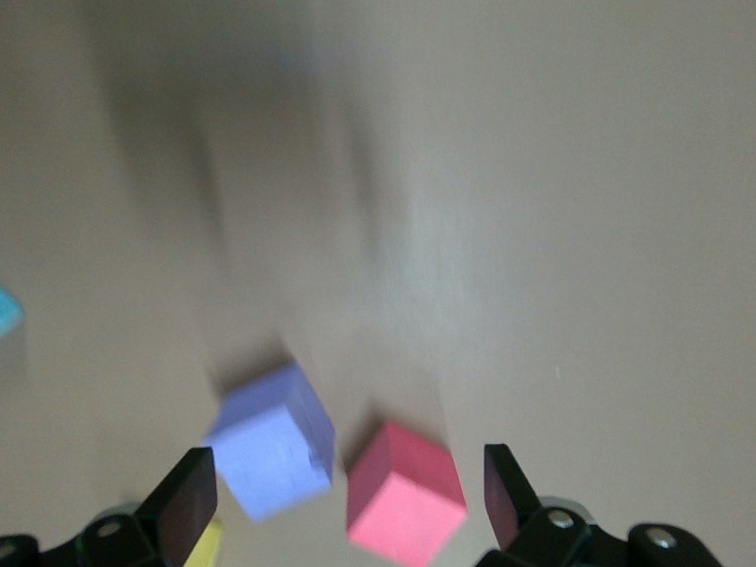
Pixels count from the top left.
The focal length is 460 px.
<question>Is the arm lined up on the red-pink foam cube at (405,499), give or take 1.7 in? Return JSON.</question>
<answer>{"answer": false}</answer>
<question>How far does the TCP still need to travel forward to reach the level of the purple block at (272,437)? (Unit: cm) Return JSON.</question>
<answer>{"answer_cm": 10.7}</answer>
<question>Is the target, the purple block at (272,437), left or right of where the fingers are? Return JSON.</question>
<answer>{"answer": "left"}</answer>
